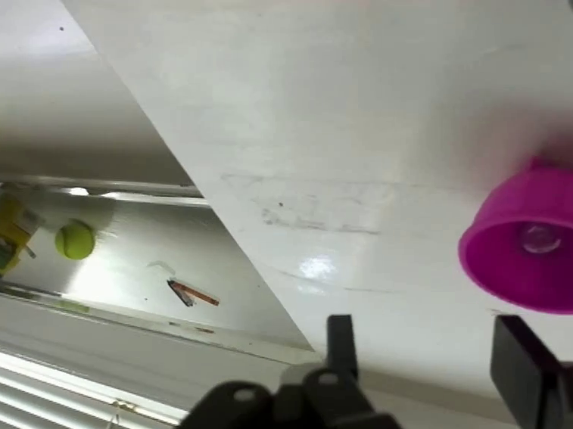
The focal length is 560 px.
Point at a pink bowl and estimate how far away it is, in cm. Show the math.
Location: (552, 262)
Edges: (536, 311), (570, 164)
Apparent size = sqrt((570 - 536)^2 + (311 - 164)^2) = 151 px
Actual size ≈ 5.8 cm
Distance = focal length * actual size / apparent size = 560 * 5.8 / 151 = 21.5 cm
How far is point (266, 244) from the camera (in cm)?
32.8
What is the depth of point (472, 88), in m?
0.181
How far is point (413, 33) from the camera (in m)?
0.172
